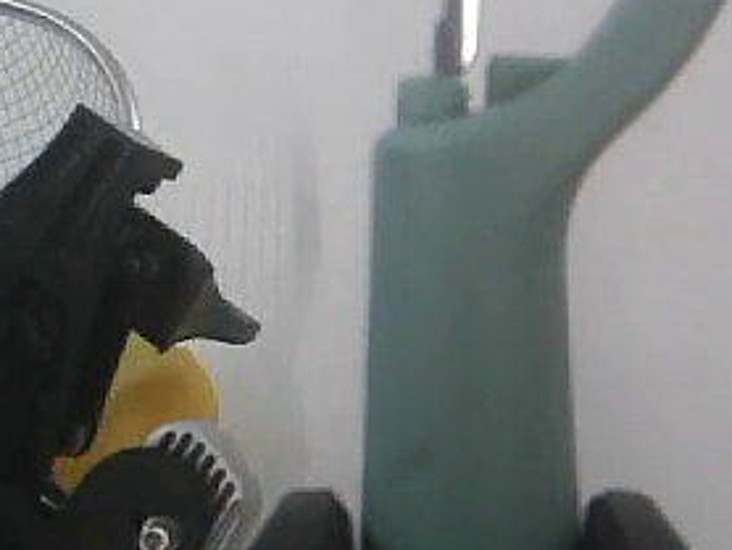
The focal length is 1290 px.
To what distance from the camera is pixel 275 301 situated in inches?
17.88

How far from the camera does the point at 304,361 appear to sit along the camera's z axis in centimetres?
43.6

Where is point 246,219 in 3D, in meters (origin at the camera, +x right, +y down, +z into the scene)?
(-0.044, -0.020, 0.480)

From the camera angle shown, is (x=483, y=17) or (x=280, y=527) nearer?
(x=280, y=527)

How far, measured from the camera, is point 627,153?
457 mm

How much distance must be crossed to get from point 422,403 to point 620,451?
0.971ft

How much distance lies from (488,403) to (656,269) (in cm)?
33.2

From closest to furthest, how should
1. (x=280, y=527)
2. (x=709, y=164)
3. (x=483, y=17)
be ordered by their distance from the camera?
(x=280, y=527) → (x=709, y=164) → (x=483, y=17)

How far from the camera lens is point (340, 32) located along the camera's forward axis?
52.8 cm

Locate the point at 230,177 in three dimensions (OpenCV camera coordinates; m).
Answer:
(-0.051, -0.037, 0.494)

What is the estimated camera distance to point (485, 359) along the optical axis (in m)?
0.107

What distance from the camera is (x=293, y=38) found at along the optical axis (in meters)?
0.532

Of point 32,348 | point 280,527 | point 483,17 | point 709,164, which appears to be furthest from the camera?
point 483,17

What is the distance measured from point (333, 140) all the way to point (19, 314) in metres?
0.246

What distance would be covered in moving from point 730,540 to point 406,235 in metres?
0.284

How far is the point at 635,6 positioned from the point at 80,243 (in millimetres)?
174

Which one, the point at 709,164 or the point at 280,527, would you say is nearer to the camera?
the point at 280,527

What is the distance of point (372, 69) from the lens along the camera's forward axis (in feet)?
1.677

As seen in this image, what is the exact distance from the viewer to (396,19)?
0.526 meters

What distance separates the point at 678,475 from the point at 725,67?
0.168 meters

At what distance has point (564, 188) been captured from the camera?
11.5 cm

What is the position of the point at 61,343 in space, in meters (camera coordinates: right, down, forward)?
(-0.060, 0.014, 0.264)

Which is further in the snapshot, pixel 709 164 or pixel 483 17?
pixel 483 17
